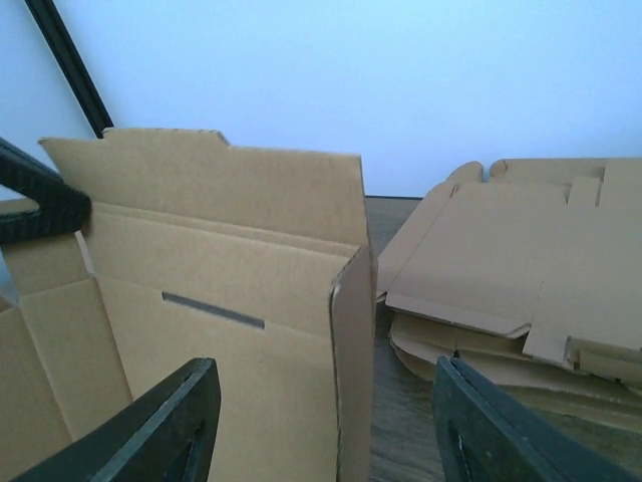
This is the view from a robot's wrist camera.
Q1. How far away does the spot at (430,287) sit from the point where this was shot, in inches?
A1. 15.0 in

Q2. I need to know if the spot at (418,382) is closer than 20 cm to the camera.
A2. no

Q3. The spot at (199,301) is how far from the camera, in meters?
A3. 0.146 m

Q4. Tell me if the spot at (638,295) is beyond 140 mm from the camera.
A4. yes

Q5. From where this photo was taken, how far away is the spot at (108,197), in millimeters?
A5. 148 mm

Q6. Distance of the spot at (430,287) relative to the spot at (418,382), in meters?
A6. 0.093 m

